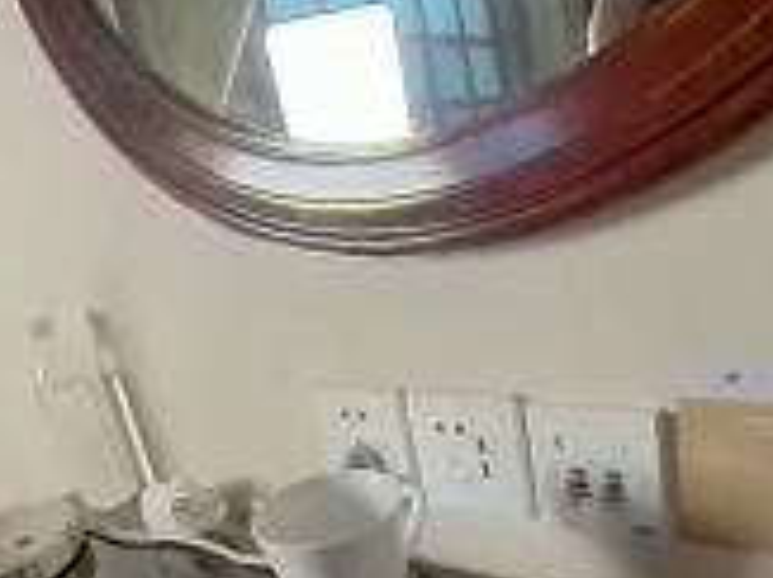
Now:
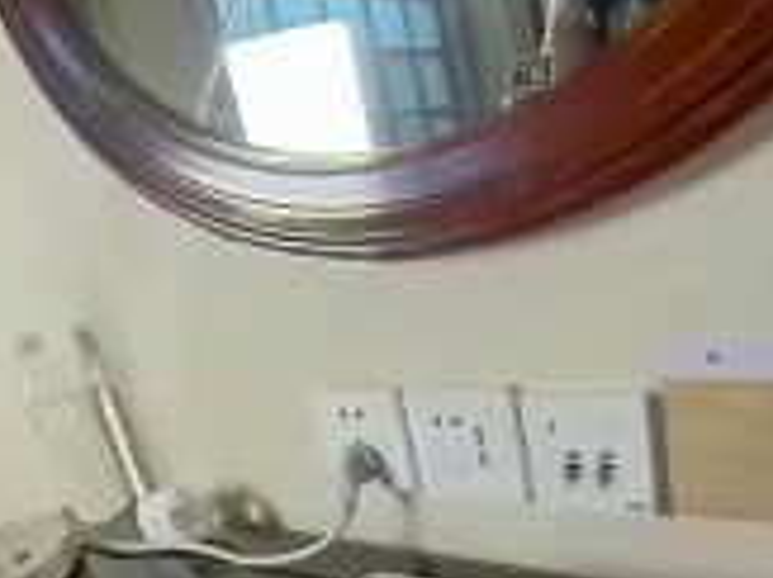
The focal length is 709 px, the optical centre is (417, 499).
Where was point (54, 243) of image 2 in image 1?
[70, 228]
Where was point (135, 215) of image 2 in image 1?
[145, 202]
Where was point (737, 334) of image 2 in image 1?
[758, 352]
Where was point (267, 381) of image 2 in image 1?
[273, 377]
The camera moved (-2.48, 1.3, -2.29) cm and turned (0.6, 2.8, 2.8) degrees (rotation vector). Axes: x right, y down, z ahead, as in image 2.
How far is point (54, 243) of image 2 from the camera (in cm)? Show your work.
Same point in image 1: (70, 228)
Lens distortion: too large to triangulate
Depth ≈ 67.2 cm
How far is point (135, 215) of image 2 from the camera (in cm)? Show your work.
Same point in image 1: (145, 202)
Lens distortion: too large to triangulate
Depth ≈ 58.8 cm
